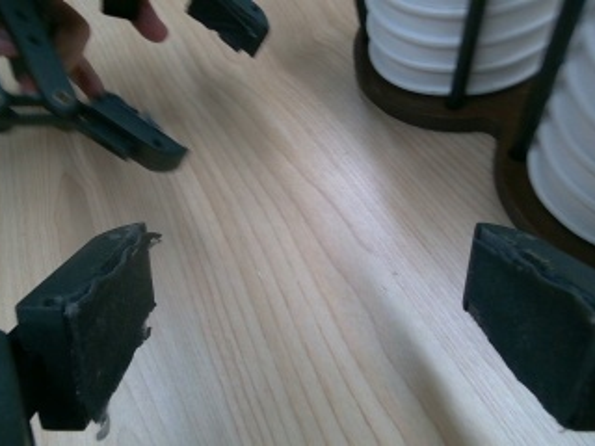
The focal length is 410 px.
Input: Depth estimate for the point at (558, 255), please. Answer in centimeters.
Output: 7.9 centimeters.
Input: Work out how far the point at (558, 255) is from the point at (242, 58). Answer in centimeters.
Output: 22.8 centimeters.
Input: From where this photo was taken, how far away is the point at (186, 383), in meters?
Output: 0.168 meters.
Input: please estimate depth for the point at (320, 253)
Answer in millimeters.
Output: 183 millimeters.
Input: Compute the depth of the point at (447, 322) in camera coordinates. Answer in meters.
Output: 0.159 meters.
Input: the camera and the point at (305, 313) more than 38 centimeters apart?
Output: No.
